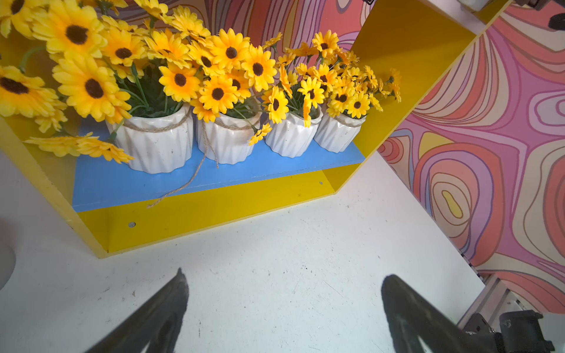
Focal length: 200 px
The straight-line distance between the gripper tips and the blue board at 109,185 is 24.5 centimeters.
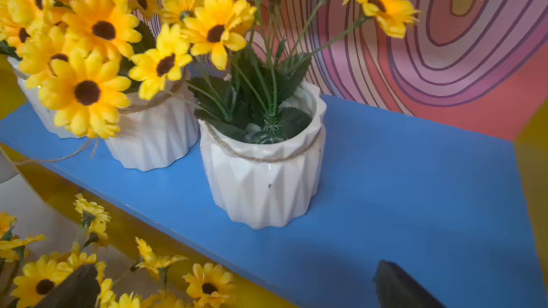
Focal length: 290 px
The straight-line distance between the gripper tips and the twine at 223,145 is 9.3 centimeters.
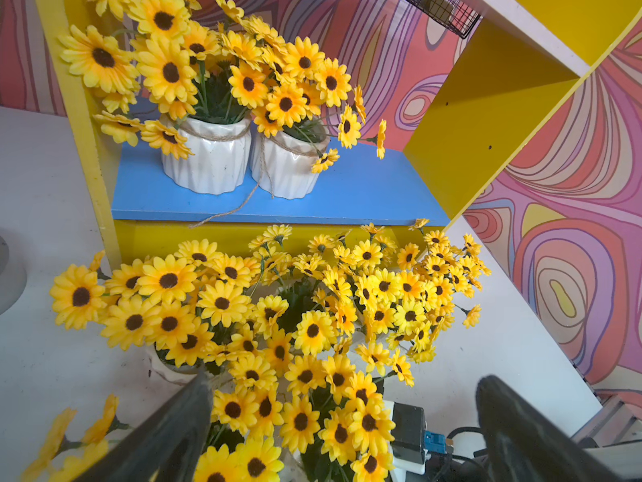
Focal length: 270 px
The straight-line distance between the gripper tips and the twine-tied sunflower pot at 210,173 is 26.1 centimeters.
